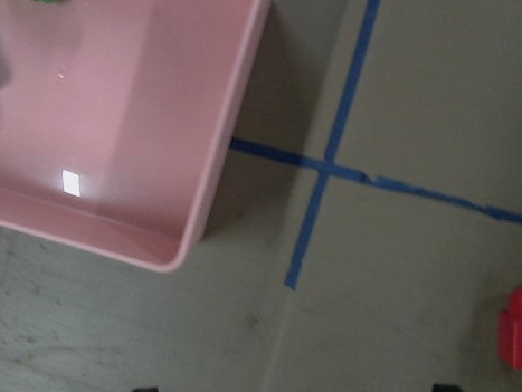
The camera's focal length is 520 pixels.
[request] Depth estimate for the surface at [441, 180], please.
[reply] 42.1cm
[request] How far does the surface at [271, 132] lie from the point of view of this shot?
[reply] 43.1cm
[request] distance from camera to the surface at [446, 102]?
[reply] 42.2cm
[request] How long would a straight line from the surface at [271, 132] to the surface at [433, 181] be?
[reply] 13.7cm
[request] Check the photo: how much farther is the surface at [82, 274] than the surface at [223, 117]?
[reply] 10.8cm
[request] Where along the depth axis is the surface at [433, 181], counting from the camera?
[reply] 42.1cm
